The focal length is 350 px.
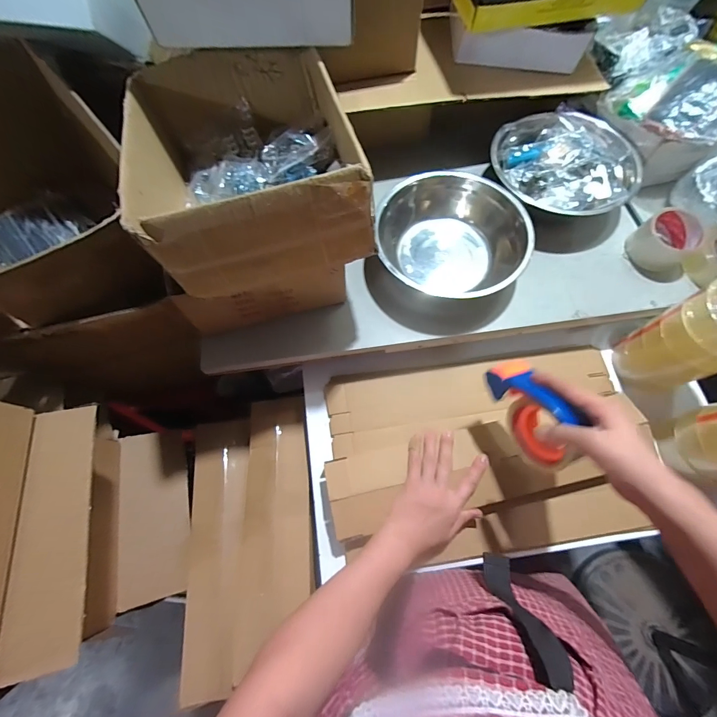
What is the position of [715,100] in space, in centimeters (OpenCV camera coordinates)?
(56.1, -40.6, 54.5)

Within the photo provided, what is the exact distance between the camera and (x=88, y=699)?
1018 millimetres

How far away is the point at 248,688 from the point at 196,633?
1.146 ft

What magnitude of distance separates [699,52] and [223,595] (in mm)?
1236

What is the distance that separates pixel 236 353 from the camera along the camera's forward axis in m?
0.56

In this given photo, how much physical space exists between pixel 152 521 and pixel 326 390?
0.42 meters

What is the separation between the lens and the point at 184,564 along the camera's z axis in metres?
0.59

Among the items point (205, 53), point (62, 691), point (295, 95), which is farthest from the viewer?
point (62, 691)

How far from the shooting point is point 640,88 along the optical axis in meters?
0.63

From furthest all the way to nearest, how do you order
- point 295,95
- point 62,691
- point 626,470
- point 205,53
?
point 62,691
point 295,95
point 205,53
point 626,470

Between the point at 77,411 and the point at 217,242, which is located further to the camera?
the point at 77,411

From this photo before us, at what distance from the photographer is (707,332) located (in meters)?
0.47

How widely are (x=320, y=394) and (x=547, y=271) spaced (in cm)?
45.0

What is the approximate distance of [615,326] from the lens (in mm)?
647

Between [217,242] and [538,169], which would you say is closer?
[217,242]

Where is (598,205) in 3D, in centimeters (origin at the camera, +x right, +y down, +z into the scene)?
(42.1, -26.8, 60.8)

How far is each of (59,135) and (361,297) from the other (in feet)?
1.89

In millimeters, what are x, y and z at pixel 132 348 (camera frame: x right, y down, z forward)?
(-441, -19, 676)

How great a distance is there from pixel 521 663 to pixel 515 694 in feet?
0.30

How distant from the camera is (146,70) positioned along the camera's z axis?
472 millimetres

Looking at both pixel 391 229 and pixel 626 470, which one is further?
pixel 391 229

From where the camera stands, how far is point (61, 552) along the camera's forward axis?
1.375 feet

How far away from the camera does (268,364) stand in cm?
57.9
